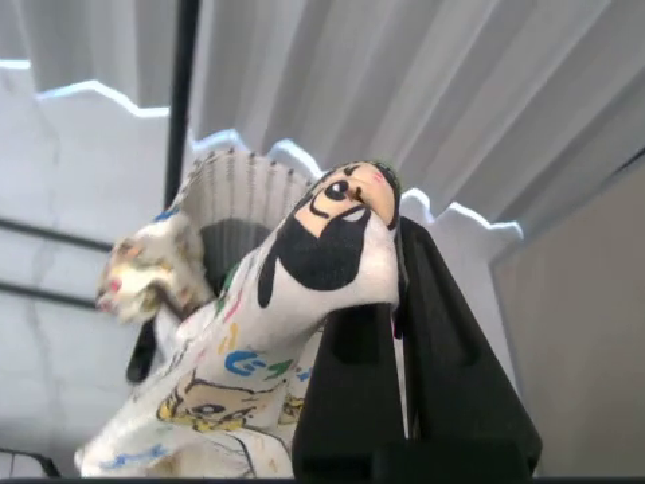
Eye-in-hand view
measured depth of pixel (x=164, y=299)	0.506 meters
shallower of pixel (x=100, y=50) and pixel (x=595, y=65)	pixel (x=595, y=65)
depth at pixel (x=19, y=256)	0.960 meters
